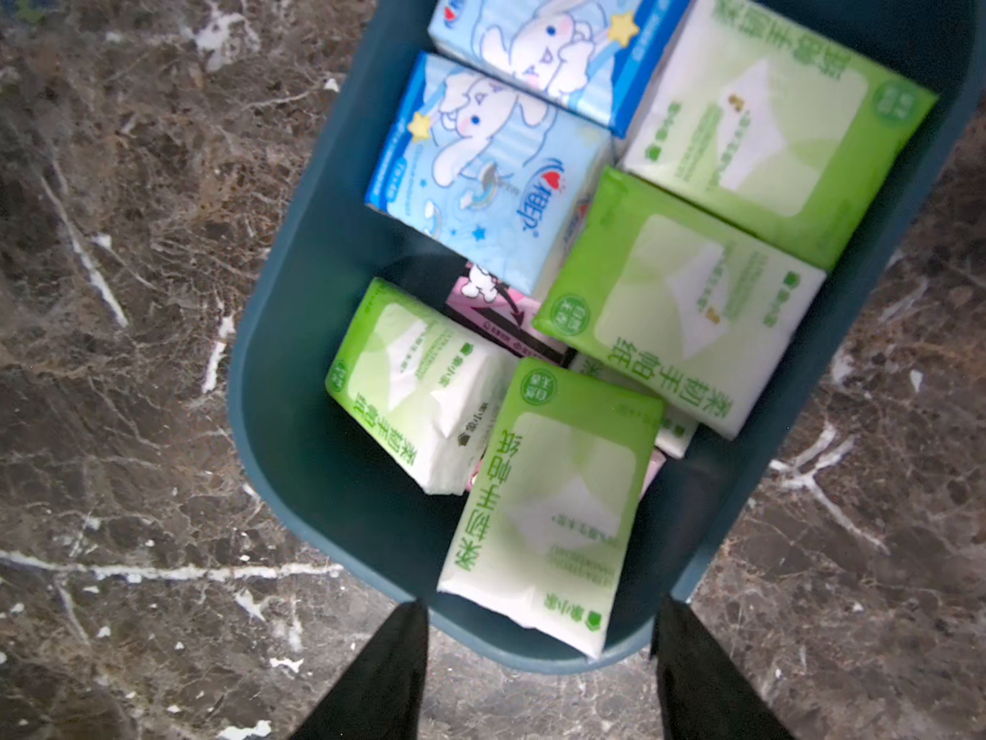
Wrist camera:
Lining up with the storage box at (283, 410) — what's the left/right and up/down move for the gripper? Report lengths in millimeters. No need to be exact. You'd go 92 millimetres to the left and 11 millimetres up.
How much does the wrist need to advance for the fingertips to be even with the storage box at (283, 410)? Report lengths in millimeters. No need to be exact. Roughly 66 millimetres.
